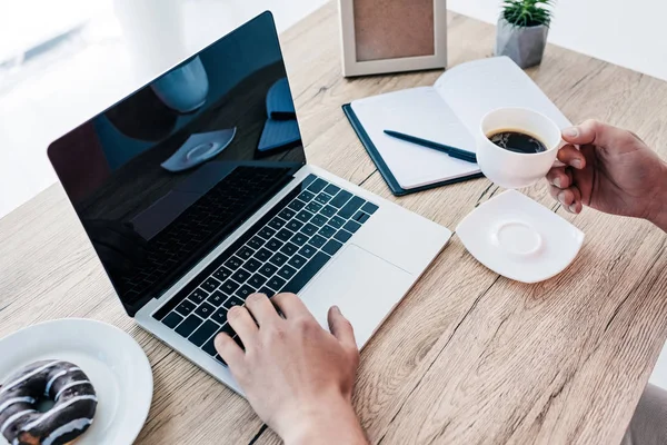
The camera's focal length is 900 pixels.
distance from the white saucer at pixel column 519, row 238 to the notebook page at pixel column 493, row 91 in mm?
259
Given the notebook page at pixel column 493, row 91 and the laptop keyboard at pixel column 267, row 259, return the one closer to the camera.
laptop keyboard
Give me the range from the camera to the open notebook. I need it in mm.
1097
How far into the scene is the laptop, counting from the camera in mm?
955
